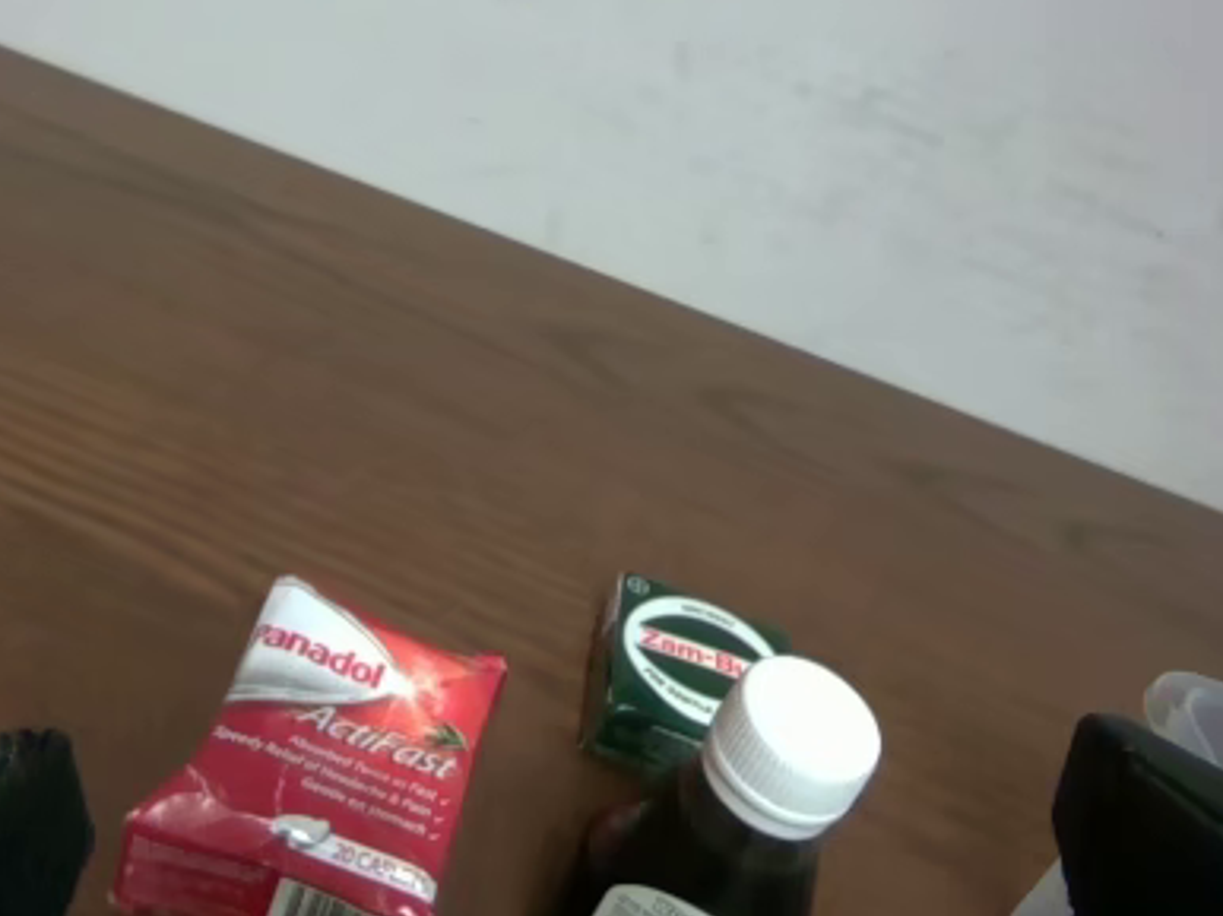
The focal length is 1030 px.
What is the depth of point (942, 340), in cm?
61.7
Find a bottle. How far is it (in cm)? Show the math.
Position in the image: (698, 863)
Edge pixels: (639, 803), (812, 896)
Apparent size = √((812 − 639)² + (896 − 803)²) = 196 px
True size ≈ 3.9 cm
Depth = focal length × true size / apparent size = 1030 × 3.9 / 196 = 20.5 cm
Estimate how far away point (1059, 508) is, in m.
0.57
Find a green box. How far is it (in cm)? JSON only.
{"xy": [676, 651], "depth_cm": 33.2}
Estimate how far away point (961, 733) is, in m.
0.38
